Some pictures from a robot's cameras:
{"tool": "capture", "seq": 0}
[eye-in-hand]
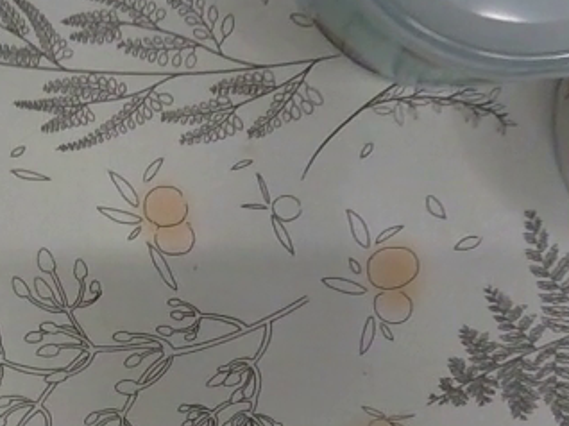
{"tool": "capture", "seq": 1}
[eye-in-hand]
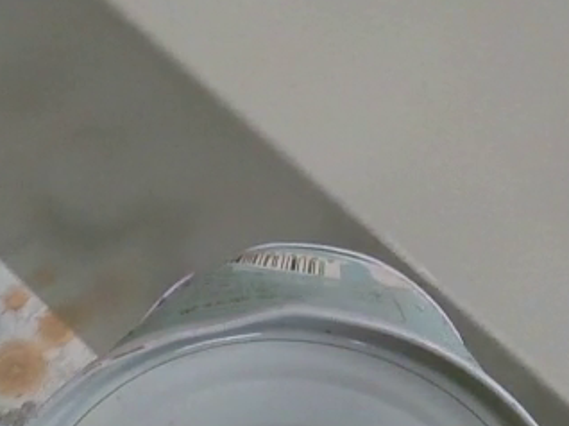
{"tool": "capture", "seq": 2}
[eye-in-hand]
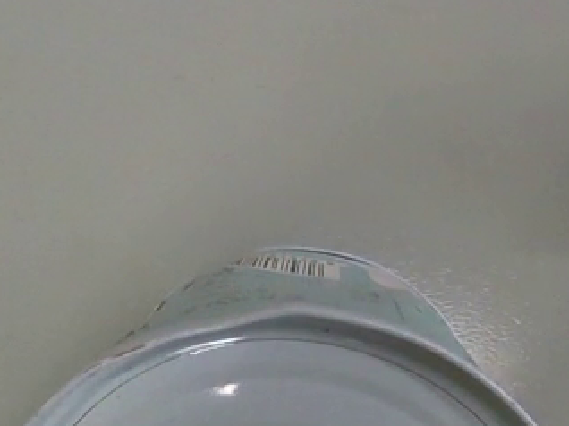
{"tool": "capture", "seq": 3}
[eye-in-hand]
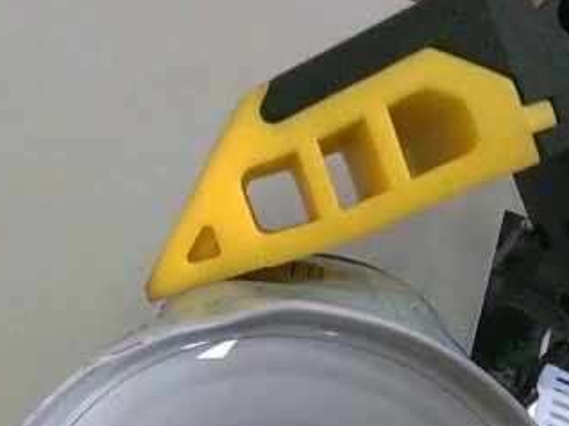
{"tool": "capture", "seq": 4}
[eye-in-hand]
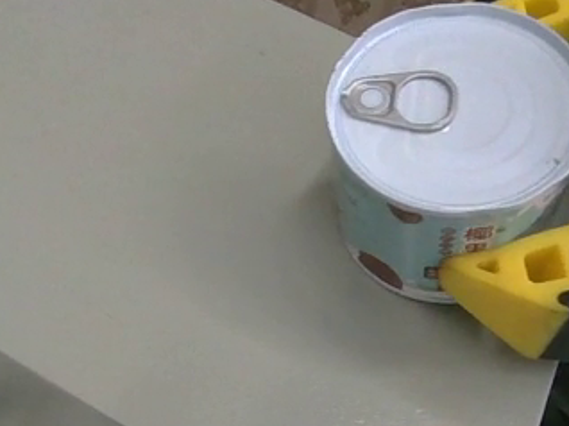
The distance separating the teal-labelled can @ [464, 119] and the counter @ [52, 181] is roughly 0.142m.
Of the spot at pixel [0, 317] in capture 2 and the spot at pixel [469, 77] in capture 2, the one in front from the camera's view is the spot at pixel [0, 317] in capture 2.
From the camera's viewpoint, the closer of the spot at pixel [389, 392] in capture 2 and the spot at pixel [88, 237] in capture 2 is the spot at pixel [389, 392] in capture 2.
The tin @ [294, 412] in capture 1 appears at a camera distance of 0.080m.
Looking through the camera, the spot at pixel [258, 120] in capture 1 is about 0.215m away.
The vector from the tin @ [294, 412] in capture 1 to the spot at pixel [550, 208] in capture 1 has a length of 0.173m.
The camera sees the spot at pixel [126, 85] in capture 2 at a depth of 0.189m.
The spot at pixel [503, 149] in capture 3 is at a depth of 0.092m.
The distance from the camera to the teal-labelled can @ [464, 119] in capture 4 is 0.203m.
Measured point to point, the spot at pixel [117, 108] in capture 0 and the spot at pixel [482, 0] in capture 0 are 0.091m apart.
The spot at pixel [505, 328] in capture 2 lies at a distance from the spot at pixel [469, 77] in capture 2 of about 0.077m.
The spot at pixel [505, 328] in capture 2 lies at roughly 0.179m from the camera.
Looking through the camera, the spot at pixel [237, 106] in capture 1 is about 0.216m away.
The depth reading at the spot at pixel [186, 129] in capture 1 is 0.240m.
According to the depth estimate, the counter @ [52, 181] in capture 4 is 0.248m from the camera.
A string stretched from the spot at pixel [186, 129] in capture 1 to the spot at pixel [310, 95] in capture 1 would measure 0.045m.
